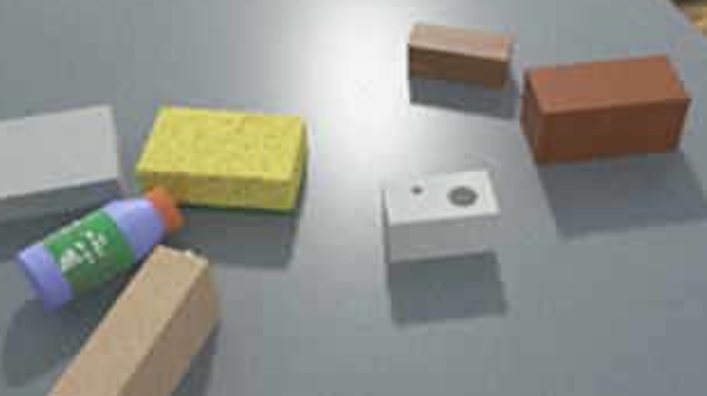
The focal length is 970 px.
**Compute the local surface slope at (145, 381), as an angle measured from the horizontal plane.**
~89 degrees.

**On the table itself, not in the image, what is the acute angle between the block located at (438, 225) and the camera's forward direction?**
~86 degrees.

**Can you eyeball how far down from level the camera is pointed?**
~45 degrees.

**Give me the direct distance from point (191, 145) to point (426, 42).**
~21.8 centimeters.

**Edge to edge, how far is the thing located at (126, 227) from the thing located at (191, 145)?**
~0.8 centimeters.

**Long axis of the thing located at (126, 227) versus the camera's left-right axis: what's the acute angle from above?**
~40 degrees.

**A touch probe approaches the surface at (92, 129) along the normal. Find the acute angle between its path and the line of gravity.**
~9 degrees.

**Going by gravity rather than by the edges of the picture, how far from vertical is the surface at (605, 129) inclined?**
~0 degrees.

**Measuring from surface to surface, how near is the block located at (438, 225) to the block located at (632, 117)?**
~6.2 centimeters.

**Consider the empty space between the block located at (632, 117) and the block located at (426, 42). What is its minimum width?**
~4.1 centimeters.

